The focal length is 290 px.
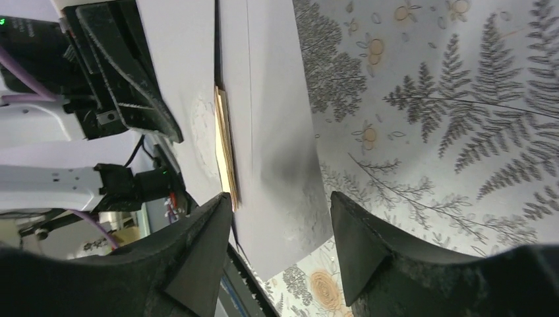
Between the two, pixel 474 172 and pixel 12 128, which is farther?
pixel 12 128

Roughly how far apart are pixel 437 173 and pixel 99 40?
260 mm

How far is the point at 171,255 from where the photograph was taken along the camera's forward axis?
7.1 cm

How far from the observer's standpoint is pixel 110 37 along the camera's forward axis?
22.0 centimetres

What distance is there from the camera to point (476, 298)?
0.138 ft

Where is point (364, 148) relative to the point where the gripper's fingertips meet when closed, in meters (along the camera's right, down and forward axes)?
(0.062, -0.028, 0.064)

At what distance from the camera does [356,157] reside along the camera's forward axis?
221 millimetres

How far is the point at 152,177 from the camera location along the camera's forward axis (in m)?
0.566

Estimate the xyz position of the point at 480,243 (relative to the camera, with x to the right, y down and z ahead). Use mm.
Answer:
(114, 47, 162)

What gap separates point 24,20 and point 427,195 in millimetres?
373

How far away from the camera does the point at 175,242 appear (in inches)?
3.18

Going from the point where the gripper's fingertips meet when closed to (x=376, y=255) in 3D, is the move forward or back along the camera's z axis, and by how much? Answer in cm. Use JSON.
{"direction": "back", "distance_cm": 7.3}

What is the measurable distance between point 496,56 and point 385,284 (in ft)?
0.449

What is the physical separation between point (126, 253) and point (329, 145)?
0.628 ft

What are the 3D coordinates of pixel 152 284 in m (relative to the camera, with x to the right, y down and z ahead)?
(-0.028, 0.026, 0.061)

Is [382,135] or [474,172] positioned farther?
[382,135]

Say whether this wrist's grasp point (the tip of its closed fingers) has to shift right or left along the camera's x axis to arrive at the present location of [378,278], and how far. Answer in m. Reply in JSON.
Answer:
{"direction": "right", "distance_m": 0.026}

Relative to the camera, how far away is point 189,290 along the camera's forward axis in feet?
0.275

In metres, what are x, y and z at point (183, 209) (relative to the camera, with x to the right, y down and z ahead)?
(-0.196, 0.095, 0.565)

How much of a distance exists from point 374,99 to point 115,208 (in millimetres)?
500

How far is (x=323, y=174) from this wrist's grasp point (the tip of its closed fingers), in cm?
10.9

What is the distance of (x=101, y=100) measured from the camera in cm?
25.7

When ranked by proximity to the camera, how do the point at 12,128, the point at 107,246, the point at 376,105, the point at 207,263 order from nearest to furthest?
the point at 207,263 < the point at 376,105 < the point at 12,128 < the point at 107,246

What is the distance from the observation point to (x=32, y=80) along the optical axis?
0.892 feet

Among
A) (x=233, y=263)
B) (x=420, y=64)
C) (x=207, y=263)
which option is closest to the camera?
(x=207, y=263)

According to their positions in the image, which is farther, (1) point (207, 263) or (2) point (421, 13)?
(2) point (421, 13)

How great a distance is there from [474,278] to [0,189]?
529mm
